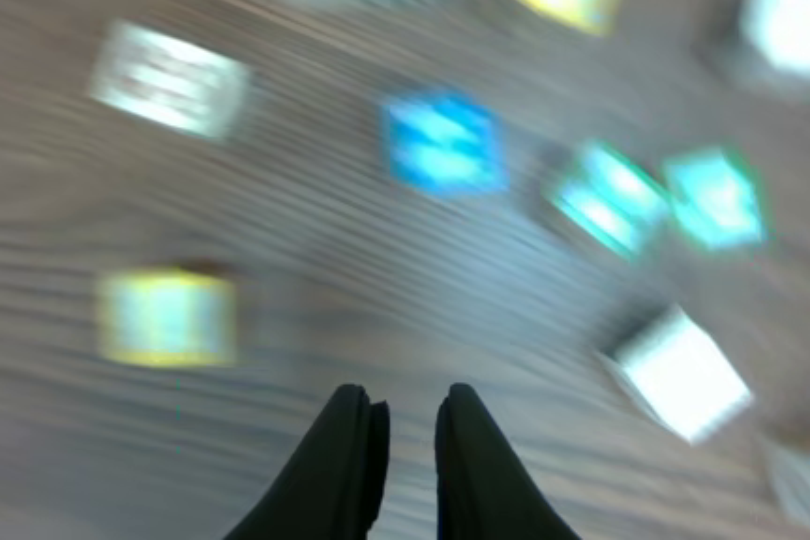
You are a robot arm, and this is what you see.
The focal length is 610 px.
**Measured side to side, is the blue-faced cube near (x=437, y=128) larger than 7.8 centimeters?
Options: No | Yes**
No

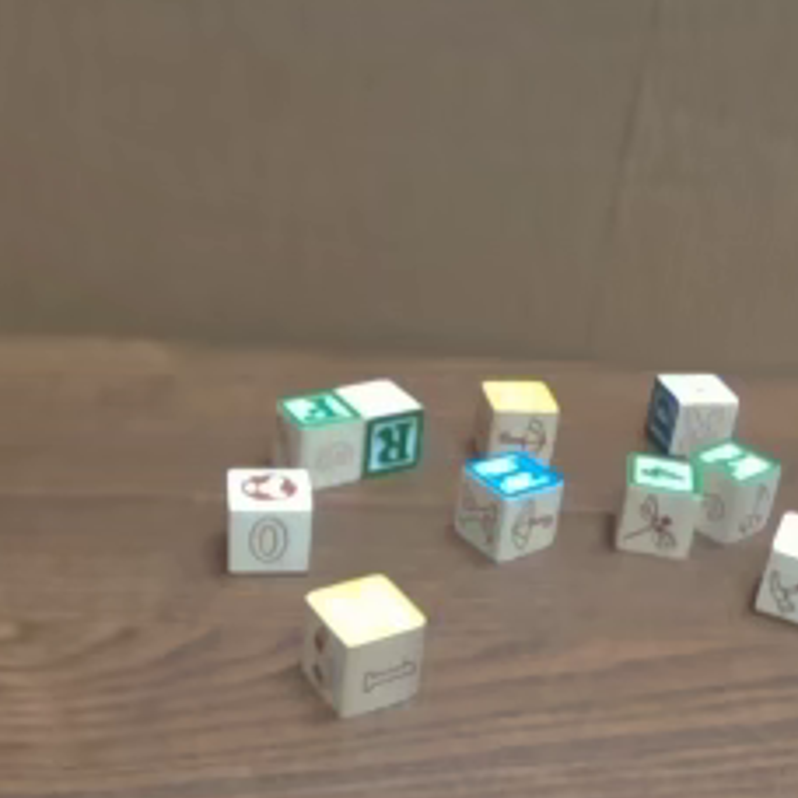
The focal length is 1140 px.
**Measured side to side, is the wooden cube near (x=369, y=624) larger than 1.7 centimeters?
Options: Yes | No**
Yes

